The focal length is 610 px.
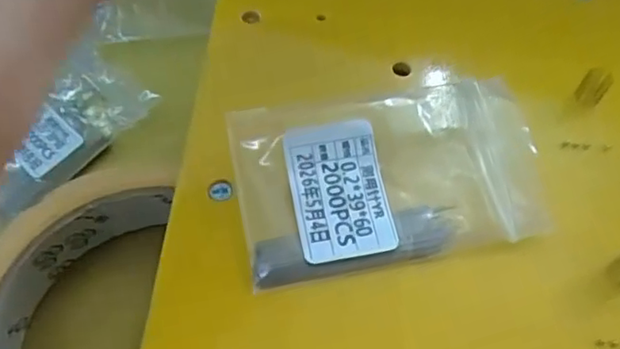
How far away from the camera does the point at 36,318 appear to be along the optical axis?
0.178 metres

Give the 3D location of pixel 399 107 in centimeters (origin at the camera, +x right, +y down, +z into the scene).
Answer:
(2.0, -1.5, 13.8)

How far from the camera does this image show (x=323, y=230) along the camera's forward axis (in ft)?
0.418

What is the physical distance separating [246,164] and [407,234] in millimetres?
38

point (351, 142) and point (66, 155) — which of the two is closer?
point (351, 142)

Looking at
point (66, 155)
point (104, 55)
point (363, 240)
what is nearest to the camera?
point (363, 240)

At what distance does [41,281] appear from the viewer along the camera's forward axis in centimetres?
17.8

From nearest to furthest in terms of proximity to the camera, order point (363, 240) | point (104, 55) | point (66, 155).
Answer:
point (363, 240) < point (66, 155) < point (104, 55)

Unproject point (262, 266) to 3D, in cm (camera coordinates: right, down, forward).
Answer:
(-1.0, 1.9, 12.4)

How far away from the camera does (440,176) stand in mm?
134

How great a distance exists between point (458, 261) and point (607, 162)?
4.8 centimetres

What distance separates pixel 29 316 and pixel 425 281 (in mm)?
116

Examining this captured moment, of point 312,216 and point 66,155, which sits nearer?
point 312,216

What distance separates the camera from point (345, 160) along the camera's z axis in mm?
134

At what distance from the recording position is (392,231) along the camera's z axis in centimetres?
12.8

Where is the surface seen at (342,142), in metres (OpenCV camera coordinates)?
(0.007, -0.007, 0.134)

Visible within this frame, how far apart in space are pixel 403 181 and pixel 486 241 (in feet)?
0.073

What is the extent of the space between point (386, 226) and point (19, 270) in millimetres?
103

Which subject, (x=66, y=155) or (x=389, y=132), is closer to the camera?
(x=389, y=132)

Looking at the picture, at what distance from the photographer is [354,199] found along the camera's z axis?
13.1 centimetres

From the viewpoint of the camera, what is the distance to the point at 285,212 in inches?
5.06

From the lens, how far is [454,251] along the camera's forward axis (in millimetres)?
131
